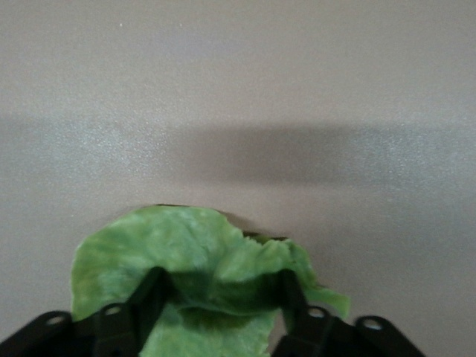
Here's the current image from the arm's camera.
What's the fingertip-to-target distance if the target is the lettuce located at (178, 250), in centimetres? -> 4.4 cm
